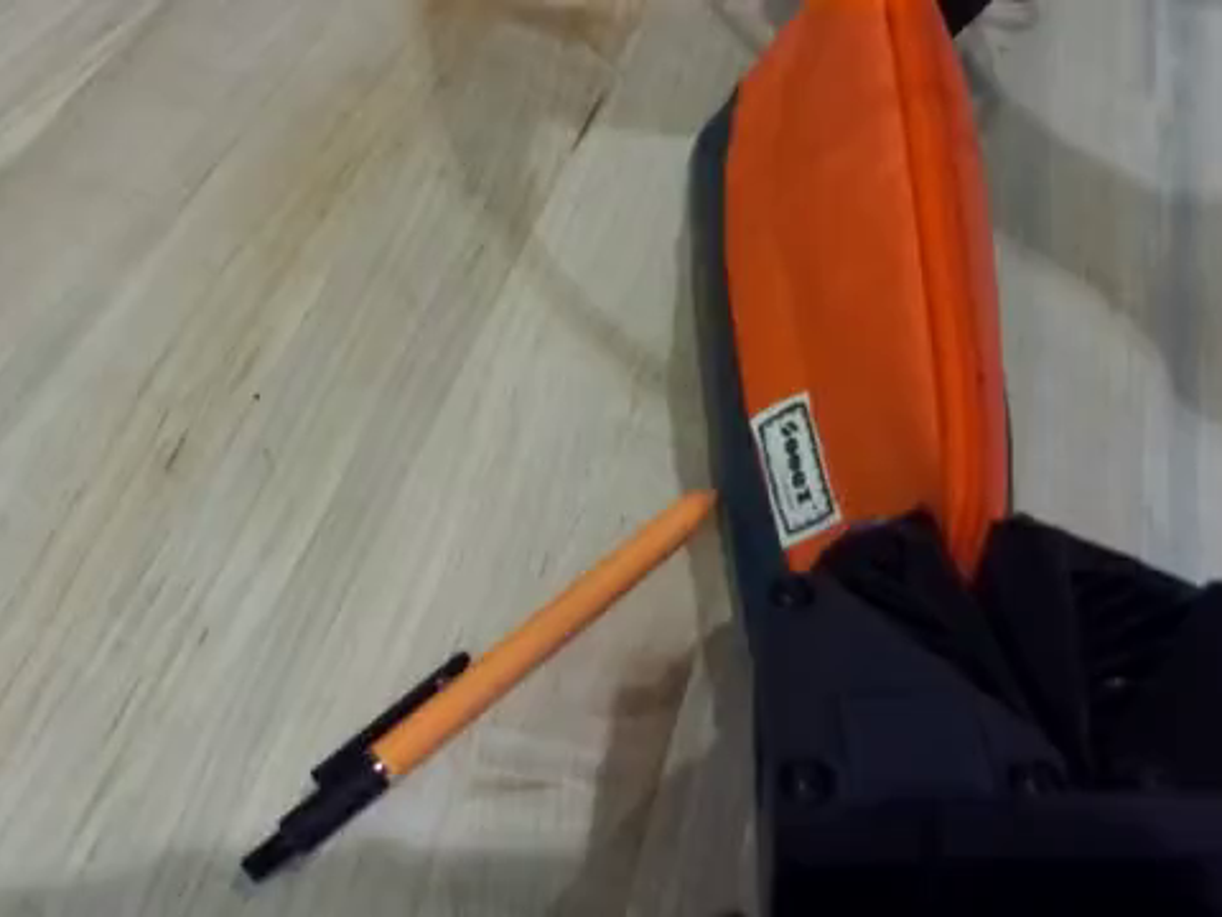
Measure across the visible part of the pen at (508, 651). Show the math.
True size ≈ 14.3 cm
Edges: (243, 866), (707, 491)
Size in pixels = √((707 − 243)² + (866 − 491)²) = 597 px
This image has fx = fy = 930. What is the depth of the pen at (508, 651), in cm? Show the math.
Distance = focal length × true size ÷ size in pixels = 930 × 14.3 ÷ 597 = 22.3 cm
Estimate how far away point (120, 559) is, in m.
0.225
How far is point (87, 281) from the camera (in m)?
0.253
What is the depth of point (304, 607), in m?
0.232
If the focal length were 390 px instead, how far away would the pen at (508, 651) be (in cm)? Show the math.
Distance = focal length × true size ÷ size in pixels = 390 × 14.3 ÷ 597 = 9.3 cm
